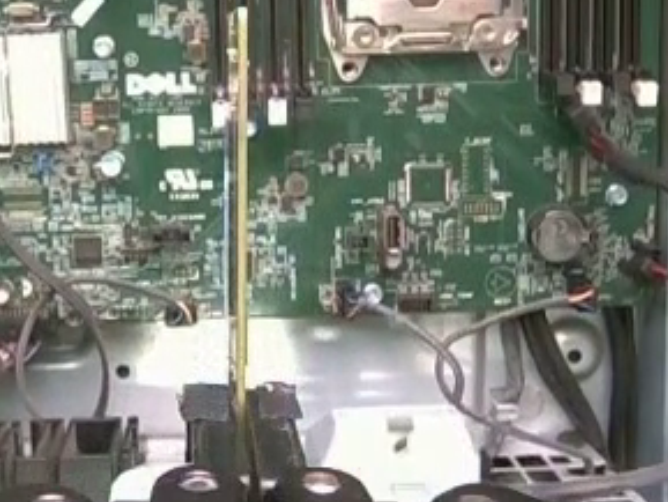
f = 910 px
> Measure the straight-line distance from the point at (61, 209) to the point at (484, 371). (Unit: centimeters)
approximately 18.7 cm
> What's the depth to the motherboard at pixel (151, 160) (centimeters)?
approximately 34.6 cm
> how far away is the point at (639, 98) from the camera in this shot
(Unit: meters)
approximately 0.349 m
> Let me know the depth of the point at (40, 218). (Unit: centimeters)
approximately 34.5 cm
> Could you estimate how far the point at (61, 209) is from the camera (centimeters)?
approximately 34.5 cm
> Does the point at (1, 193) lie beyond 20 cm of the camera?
yep
